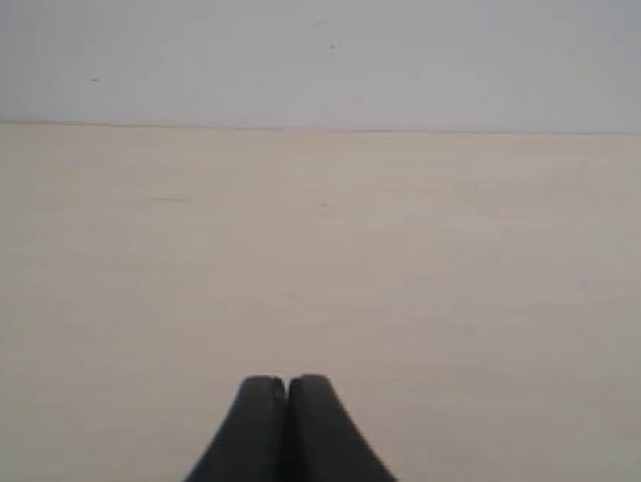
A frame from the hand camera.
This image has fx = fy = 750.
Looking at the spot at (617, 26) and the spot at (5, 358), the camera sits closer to the spot at (5, 358).
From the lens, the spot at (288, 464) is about 0.100 metres away.
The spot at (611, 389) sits 0.425 metres from the camera.
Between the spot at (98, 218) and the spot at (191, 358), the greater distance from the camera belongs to the spot at (98, 218).
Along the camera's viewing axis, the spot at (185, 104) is 0.680 metres out.
